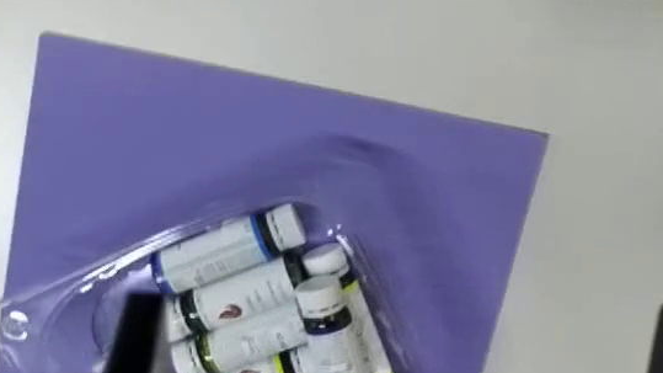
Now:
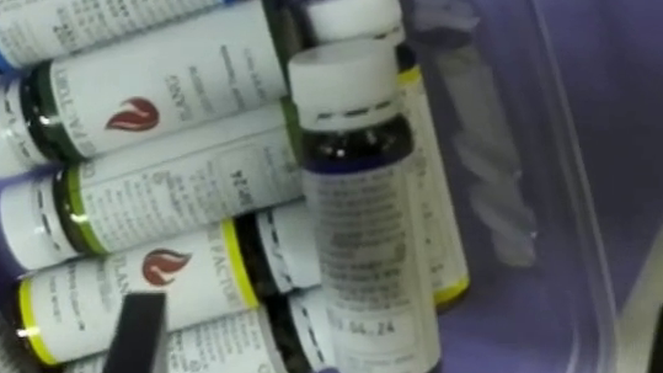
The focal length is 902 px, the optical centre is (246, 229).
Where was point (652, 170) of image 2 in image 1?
[480, 316]
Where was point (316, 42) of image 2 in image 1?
[308, 276]
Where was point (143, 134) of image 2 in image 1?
[234, 319]
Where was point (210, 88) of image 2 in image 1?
[263, 298]
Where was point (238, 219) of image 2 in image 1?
[280, 354]
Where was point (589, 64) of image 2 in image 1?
[441, 270]
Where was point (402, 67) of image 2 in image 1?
[343, 286]
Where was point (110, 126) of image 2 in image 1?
[220, 316]
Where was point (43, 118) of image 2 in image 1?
[190, 314]
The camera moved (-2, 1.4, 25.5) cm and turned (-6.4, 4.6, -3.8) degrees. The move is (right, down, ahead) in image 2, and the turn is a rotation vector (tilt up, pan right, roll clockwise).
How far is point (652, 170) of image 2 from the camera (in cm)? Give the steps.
Match in image 1: (480, 316)
Lens distortion: small
Without the rotation = (480, 316) rotated by (6.4, -4.6, 3.8) degrees = (400, 227)
Disparity in x = 400 - 652 = -252 px
Pixels from centre = 400 - 246 = 154 px
Depth = (focal length × move right - pixels from centre × move ahead) / disparity = (902 × (-2) - 154 × 25.5) / (-252) = (-1804 - 3927) / (-252) = -5731 / (-252) = 22.7 cm
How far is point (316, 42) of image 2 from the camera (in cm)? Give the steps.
Match in image 1: (308, 276)
Lens distortion: small
Without the rotation = (308, 276) rotated by (6.4, -4.6, 3.8) degrees = (236, 177)
Disparity in y = 177 - 42 = 135 px
Pixels from centre = 177 - 229 = -52 px
Depth = (focal length × move down - pixels from centre × move ahead) / disparity = (902 × 1.4 - (-52) × 25.5) / 135 = (1262.8 - (-1326)) / 135 = 2588.8 / 135 = 19.2 cm
